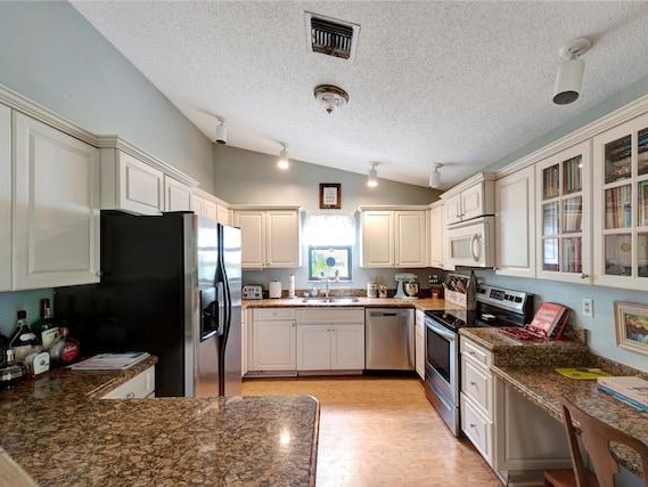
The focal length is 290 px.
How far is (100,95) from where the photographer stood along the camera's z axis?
2170 millimetres

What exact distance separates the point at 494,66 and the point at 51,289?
9.44 ft

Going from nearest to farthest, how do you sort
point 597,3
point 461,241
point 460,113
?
1. point 597,3
2. point 460,113
3. point 461,241

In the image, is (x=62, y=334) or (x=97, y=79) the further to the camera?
(x=97, y=79)

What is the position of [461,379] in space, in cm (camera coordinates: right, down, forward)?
(107, 105, 223)

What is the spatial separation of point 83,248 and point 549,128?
3.14 m

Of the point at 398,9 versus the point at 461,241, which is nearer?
the point at 398,9

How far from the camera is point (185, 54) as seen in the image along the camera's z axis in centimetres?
213

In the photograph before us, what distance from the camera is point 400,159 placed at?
320 cm

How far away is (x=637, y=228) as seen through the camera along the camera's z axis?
122 centimetres

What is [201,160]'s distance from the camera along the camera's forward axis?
379 cm

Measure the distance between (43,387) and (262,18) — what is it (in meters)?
2.14

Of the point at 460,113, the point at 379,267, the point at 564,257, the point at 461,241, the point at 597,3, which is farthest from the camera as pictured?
the point at 379,267

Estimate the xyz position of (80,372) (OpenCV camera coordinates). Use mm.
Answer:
(-1272, 674, 1581)

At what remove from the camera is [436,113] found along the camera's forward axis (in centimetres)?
212

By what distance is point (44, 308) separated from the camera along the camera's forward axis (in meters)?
1.70

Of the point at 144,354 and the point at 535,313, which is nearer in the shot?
the point at 144,354

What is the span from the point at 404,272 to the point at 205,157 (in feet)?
10.3

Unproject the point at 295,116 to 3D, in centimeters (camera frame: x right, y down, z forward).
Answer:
(-26, -117, 272)

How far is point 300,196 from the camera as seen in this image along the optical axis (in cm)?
418

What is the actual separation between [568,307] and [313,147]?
9.27ft

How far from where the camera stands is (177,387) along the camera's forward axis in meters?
1.81

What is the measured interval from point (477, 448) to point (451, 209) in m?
2.08
